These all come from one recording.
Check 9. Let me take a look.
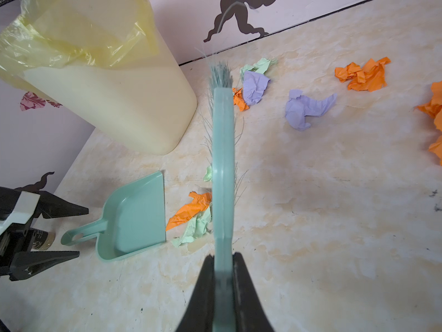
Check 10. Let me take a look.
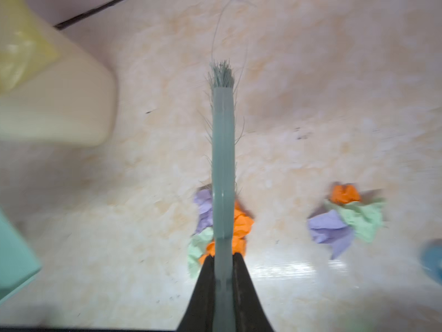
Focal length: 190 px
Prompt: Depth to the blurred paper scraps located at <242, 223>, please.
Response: About 12.9 inches

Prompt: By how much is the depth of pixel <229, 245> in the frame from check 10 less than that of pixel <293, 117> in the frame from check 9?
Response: 8.3 inches

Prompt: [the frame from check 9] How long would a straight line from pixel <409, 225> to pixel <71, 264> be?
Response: About 22.1 inches

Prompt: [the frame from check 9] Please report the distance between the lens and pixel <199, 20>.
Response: About 20.7 inches

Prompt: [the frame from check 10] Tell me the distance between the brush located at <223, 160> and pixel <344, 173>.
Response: About 11.9 inches

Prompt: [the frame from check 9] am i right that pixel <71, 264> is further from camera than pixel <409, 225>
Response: Yes

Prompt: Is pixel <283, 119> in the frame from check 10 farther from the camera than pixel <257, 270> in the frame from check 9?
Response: Yes

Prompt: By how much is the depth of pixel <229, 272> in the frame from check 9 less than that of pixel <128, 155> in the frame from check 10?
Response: 13.4 inches

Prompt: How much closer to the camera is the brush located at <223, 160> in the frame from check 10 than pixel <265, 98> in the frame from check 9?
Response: 11.6 inches

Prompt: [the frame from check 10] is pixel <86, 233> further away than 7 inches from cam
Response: Yes

